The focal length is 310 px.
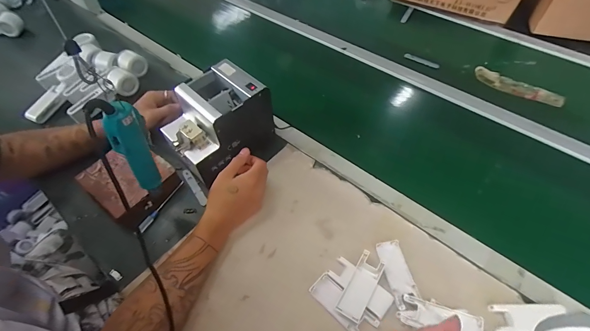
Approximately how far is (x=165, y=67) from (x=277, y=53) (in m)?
0.615

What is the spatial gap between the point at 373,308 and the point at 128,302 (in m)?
0.347

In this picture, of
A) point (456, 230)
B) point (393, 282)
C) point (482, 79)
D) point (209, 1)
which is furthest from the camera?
point (209, 1)

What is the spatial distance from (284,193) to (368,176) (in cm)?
17.1

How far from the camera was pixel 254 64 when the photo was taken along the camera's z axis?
144.0 cm

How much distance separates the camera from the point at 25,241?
3.709ft

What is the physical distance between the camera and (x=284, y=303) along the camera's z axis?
0.477m

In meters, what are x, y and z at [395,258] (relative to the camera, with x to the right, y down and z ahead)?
(0.164, 0.152, 0.507)

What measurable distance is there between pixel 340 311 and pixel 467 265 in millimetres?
225

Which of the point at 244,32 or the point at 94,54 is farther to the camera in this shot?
the point at 244,32

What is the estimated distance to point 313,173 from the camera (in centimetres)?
61.6

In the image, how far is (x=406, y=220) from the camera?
54.7 cm

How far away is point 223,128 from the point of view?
0.541 meters

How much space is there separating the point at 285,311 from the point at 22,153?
0.575 m

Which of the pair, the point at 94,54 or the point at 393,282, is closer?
the point at 393,282

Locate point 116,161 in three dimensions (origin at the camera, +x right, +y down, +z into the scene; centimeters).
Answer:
(-34.9, -0.8, 60.7)

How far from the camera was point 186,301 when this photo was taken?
1.456ft

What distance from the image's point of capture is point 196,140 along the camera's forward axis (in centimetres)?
56.5

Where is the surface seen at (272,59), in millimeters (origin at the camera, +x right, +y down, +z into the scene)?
(-101, -475, 1392)

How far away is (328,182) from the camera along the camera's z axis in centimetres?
60.2

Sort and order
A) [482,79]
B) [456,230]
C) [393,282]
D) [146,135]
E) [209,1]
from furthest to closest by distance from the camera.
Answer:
[209,1] > [482,79] > [456,230] > [393,282] > [146,135]

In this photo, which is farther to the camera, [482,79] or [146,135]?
[482,79]

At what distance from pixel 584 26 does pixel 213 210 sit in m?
1.223
